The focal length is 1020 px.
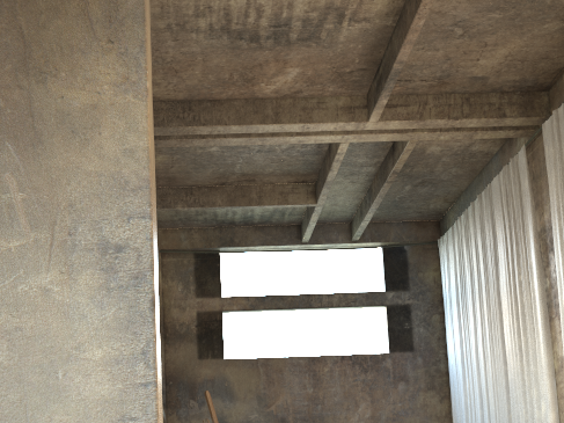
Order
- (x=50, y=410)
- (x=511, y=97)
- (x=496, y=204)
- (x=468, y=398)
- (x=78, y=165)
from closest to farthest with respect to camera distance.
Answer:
1. (x=50, y=410)
2. (x=78, y=165)
3. (x=511, y=97)
4. (x=496, y=204)
5. (x=468, y=398)

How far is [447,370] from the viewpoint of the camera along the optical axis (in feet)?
94.1

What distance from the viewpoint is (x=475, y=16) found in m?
17.6

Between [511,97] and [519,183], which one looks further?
[519,183]

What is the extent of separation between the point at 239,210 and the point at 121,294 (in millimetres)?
22832

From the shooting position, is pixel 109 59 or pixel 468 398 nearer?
pixel 109 59

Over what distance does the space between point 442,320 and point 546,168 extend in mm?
9072

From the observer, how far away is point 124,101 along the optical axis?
4971 mm

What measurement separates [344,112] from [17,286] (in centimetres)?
1604

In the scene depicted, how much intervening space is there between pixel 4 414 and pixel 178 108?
52.2 ft

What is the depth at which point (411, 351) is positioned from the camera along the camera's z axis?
28.8 metres

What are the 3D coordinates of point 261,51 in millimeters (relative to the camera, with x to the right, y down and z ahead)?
(-377, -2754, 18321)

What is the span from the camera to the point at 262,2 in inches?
656

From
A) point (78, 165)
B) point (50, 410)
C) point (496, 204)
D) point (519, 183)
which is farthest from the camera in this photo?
point (496, 204)

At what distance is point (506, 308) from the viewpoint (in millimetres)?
22841

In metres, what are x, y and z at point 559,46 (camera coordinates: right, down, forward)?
(4.93, -2.87, 18.91)

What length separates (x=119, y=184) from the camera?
4.85 metres

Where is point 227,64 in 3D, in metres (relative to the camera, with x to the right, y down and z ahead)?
(-0.99, -2.60, 18.73)

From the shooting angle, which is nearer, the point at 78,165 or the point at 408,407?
the point at 78,165

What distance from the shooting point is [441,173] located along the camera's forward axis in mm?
25454

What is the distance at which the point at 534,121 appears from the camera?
2084 cm

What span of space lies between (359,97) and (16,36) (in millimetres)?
15775

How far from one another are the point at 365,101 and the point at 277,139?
192 cm
